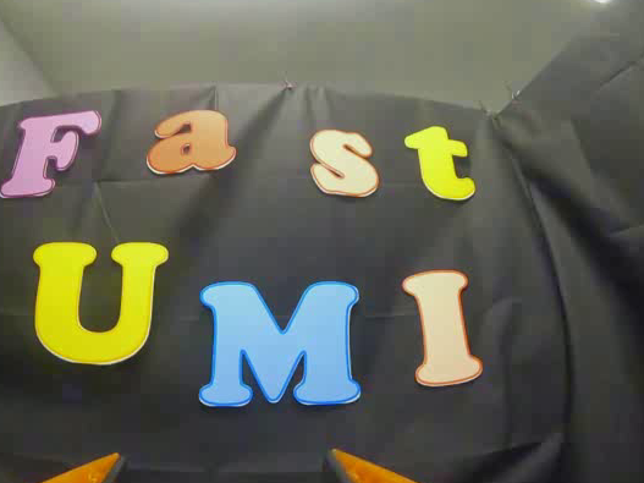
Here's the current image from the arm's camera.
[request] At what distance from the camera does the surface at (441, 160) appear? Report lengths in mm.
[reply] About 1122 millimetres from the camera.
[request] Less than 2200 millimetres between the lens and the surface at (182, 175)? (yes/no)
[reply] Yes.
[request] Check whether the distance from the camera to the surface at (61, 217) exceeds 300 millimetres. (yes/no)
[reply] Yes.
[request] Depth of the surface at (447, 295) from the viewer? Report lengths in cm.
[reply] Approximately 93.7 centimetres.
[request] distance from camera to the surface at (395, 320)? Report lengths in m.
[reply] It's 0.895 metres away.
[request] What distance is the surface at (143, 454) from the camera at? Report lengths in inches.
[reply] 26.2 inches or so.
